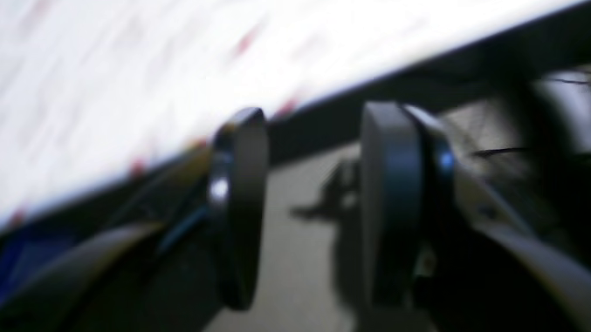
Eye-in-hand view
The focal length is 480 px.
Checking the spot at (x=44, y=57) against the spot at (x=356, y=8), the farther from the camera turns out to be the spot at (x=44, y=57).
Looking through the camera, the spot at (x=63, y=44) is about 245 mm away.
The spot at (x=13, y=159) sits 261 mm from the camera.
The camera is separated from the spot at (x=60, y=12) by 245 mm.
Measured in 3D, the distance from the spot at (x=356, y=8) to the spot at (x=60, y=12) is 152 mm.
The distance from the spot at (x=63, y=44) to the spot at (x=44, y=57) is 14 mm.
